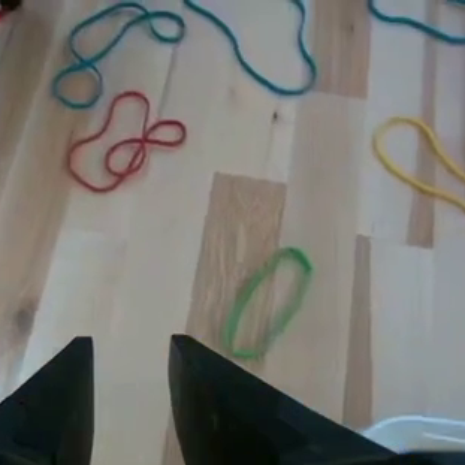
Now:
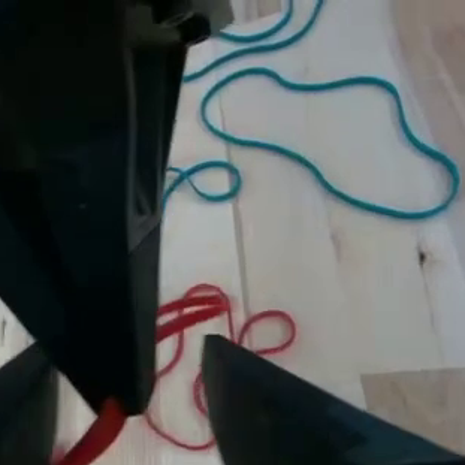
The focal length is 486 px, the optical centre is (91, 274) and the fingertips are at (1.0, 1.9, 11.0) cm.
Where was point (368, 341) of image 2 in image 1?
[226, 154]
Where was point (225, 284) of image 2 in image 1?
[150, 97]
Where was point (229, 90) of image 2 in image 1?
out of view
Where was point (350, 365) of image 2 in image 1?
[211, 165]
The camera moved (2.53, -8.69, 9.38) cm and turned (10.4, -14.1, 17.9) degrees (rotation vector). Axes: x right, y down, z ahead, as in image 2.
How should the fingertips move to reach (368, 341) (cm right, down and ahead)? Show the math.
Match in image 1: (226, 154)
Lens distortion: small
Corrected for the turn = (226, 154) rotated by (-10.4, 14.1, -17.9) degrees = (323, 180)
Shift in y = 180 - 341 = -161 px
Pixels from centre = 180 - 274 = -94 px
Depth = (focal length · move down - pixels from centre · move ahead) / shift = (486 · (-8.69) - (-94) · 9.38) / (-161) = (-4223.34 - (-881.72)) / (-161) = -3341.62 / (-161) = 20.8 cm
Right of the camera = (x - centre x) · depth / focal length = (368 - 91) · 20.8 / 486 = 11.9 cm
Down from the camera = (y - centre y) · depth / focal length = (341 - 274) · 20.8 / 486 = 2.9 cm
From the fingertips = (right, down, depth) - fingertips = (11.9, 2.9, 20.8) - (1.0, 1.9, 11.0) = (10.9, 1.0, 9.8) cm
Is that point where the fingertips would close? no
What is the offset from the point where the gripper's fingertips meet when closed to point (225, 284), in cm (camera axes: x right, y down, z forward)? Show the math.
Match in image 1: (150, 97)
Lens distortion: small
Corrected for the turn = (150, 97) rotated by (-10.4, 14.1, -17.9) degrees = (224, 157)
Shift in y = 157 - 284 = -127 px
Pixels from centre = 157 - 274 = -117 px
Depth = (focal length · move down - pixels from centre · move ahead) / shift = (486 · (-8.69) - (-117) · 9.38) / (-127) = (-4223.34 - (-1097.46)) / (-127) = -3125.88 / (-127) = 24.6 cm
Right of the camera = (x - centre x) · depth / focal length = (225 - 91) · 24.6 / 486 = 6.8 cm
Down from the camera = (y - centre y) · depth / focal length = (284 - 274) · 24.6 / 486 = 0.5 cm
From the fingertips = (right, down, depth) - fingertips = (6.8, 0.5, 24.6) - (1.0, 1.9, 11.0) = (5.8, -1.4, 13.6) cm
Is that point where the fingertips would close? no
